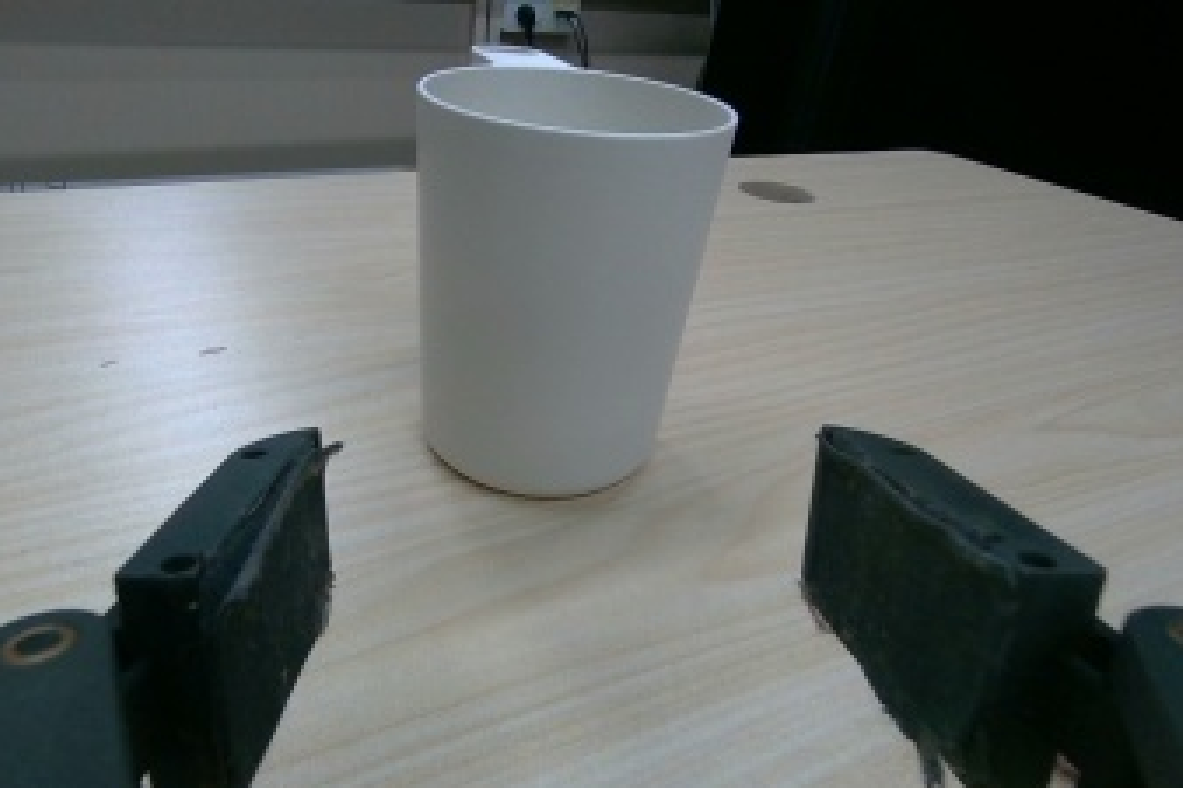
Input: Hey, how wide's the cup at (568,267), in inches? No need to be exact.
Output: 3 inches
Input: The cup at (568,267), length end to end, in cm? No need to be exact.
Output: 12 centimetres
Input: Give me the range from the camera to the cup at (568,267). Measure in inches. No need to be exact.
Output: 7 inches
